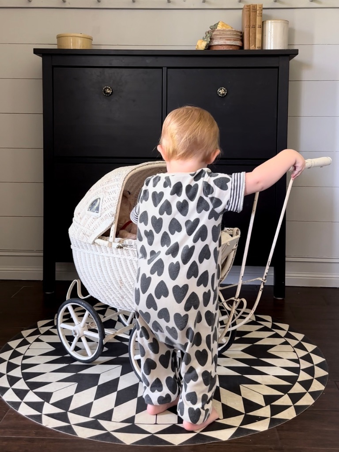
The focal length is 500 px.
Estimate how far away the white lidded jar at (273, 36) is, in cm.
283.6
